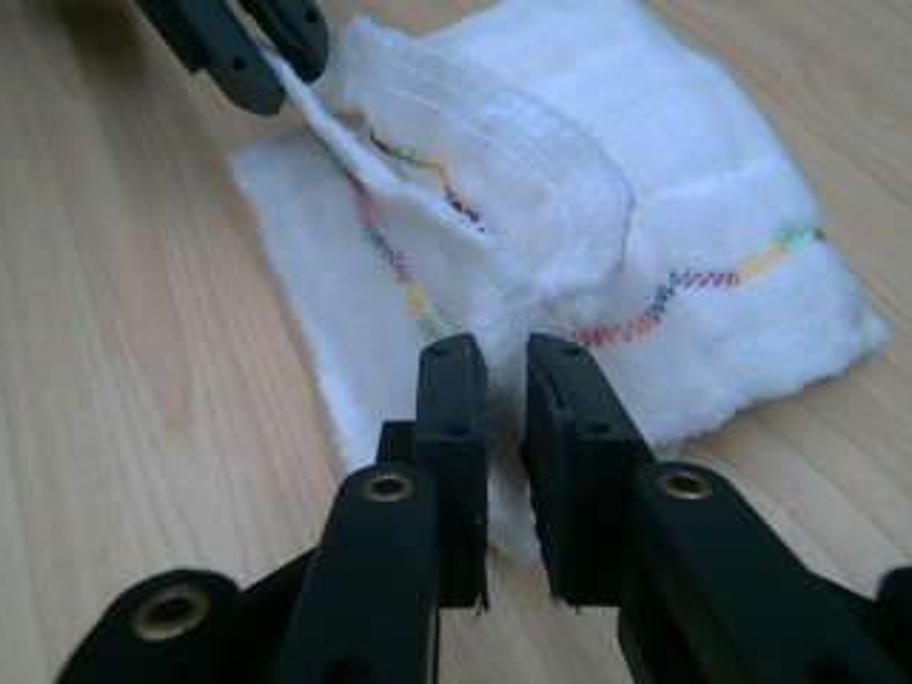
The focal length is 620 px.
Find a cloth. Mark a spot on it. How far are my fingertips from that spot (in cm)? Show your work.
Where the fingertips would meet: pixel (498, 377), depth ≈ 11.2 cm
Cloth: pixel (531, 180), depth ≈ 10.8 cm
Ahead = object depth − fingertip depth = 10.8 − 11.2 = -0.4 cm
Right of the fingertips ≈ 0.5 cm
Down from the fingertips ≈ -3.4 cm
Distance = √(ahead² + right² + down²) = √((-0.4)² + 0.5² + (-3.4)²) = 3.5 cm
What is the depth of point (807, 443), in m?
0.145
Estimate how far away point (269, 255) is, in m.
0.176
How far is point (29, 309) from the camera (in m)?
0.169
